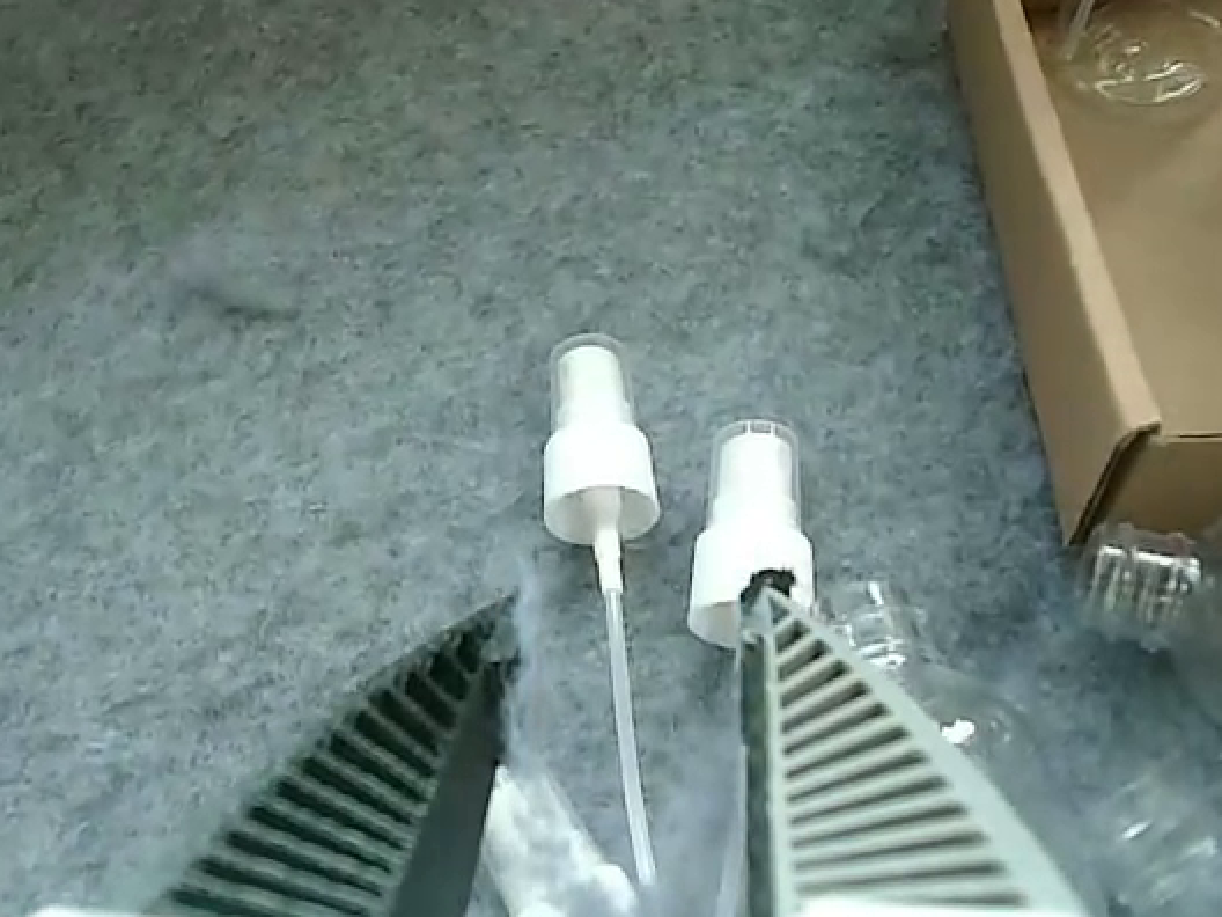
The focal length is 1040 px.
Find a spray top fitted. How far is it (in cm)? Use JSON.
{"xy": [753, 524], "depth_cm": 19.2}
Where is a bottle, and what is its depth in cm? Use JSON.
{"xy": [1206, 603], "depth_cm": 17.1}
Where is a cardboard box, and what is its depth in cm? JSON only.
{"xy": [1144, 235], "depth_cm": 22.3}
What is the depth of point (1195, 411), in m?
0.20
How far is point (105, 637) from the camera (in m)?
0.23
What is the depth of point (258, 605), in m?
0.23
